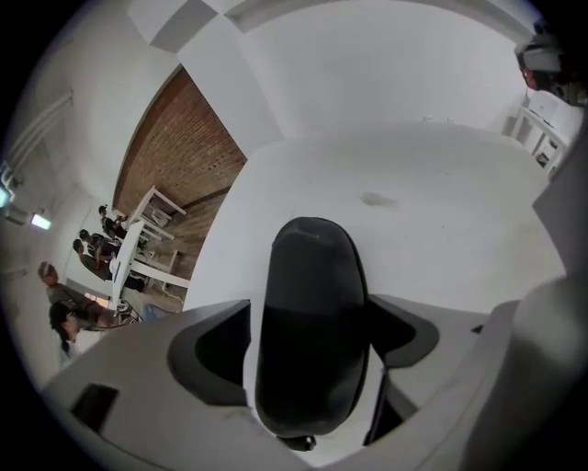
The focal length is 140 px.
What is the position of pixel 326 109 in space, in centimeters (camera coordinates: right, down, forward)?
(21.0, -93.6, 82.8)

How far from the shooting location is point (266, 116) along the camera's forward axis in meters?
0.751

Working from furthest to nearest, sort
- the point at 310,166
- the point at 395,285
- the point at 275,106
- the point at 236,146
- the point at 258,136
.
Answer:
the point at 236,146
the point at 258,136
the point at 275,106
the point at 310,166
the point at 395,285

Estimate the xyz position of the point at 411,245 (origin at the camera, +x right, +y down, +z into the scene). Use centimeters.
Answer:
(9.2, 0.9, 9.5)

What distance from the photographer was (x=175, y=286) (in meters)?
1.228

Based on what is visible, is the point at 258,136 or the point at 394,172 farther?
the point at 258,136

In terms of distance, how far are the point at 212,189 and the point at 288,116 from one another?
1284mm

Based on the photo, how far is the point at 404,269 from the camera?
0.290 feet

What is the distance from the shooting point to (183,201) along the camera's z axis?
1773 millimetres

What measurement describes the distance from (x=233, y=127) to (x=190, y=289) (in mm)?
1133

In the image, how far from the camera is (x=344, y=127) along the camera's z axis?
3.053 feet

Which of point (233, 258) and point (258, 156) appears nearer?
point (233, 258)

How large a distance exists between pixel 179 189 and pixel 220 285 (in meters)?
2.234

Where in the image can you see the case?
(309, 276)

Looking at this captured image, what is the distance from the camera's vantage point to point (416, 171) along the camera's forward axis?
129 mm

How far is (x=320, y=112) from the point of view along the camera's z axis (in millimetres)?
851

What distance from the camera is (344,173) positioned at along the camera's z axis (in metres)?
0.158

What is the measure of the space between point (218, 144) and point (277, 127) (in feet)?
2.244
